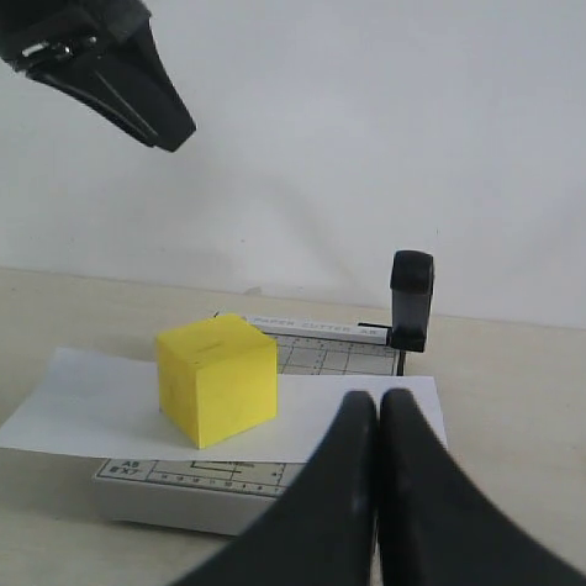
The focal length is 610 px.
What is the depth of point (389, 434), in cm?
9.7
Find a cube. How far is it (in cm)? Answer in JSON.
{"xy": [217, 360], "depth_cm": 39.7}
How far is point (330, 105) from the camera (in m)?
0.619
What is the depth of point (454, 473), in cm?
8.6
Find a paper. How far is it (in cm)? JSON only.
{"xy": [94, 404], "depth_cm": 44.6}
